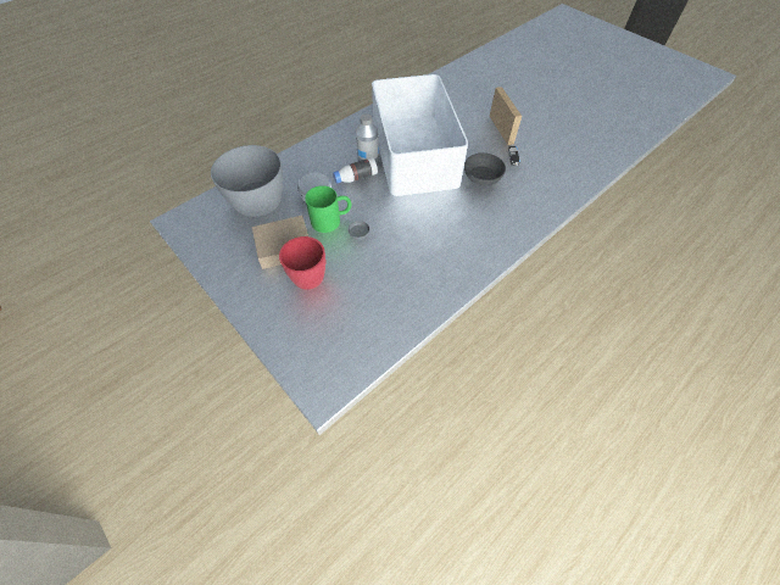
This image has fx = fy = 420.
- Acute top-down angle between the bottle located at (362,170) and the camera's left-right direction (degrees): 25
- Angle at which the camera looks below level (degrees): 57
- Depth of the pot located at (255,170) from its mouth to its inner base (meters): 0.098
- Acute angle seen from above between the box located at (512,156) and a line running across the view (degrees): 88
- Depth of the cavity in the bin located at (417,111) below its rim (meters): 0.126
